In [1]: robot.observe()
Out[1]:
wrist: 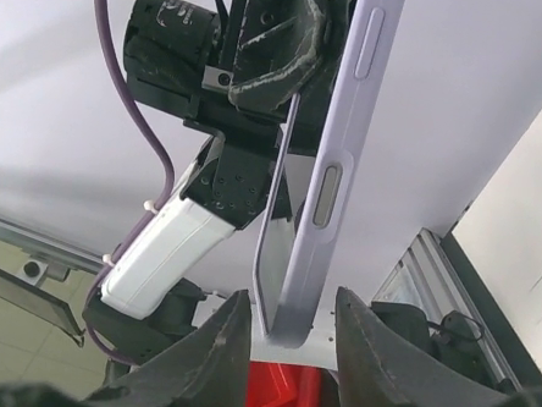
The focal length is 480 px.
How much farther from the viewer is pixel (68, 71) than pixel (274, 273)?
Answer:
Estimated 55 centimetres.
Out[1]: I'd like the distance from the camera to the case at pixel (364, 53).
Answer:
Looks like 12 centimetres.
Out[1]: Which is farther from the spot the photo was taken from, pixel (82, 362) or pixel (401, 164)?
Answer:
Probably pixel (82, 362).
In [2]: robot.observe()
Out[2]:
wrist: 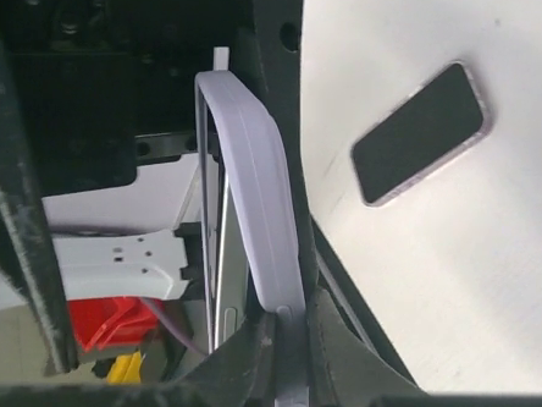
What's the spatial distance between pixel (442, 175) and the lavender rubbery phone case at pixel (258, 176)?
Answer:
I'd say 35 centimetres.
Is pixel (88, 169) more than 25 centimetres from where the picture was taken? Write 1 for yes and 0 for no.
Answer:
0
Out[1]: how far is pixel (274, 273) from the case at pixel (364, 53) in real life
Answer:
Straight line: 8 centimetres.
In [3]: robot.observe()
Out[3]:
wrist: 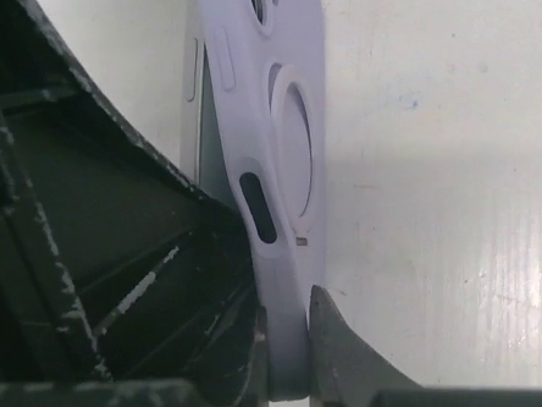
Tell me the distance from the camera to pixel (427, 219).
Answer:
Estimated at 17 centimetres.
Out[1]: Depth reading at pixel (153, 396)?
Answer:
Approximately 7 centimetres.
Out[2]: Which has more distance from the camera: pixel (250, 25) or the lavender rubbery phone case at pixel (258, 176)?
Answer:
That would be pixel (250, 25).
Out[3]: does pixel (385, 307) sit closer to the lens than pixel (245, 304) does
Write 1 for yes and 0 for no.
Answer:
0
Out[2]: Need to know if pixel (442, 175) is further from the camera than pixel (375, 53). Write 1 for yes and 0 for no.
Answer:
0
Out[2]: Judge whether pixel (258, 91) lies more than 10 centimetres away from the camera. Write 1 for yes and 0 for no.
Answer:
1
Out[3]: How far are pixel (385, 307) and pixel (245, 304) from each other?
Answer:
The distance is about 7 centimetres.
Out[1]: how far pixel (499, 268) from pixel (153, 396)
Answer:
Just about 60 centimetres.
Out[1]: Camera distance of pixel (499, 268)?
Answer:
The camera is 58 centimetres from pixel (499, 268).
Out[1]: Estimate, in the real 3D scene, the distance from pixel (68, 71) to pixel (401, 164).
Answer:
That's roughly 52 centimetres.
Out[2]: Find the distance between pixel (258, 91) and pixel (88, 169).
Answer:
I get 7 centimetres.
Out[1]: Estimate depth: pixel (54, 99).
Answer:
The camera is 73 centimetres from pixel (54, 99).
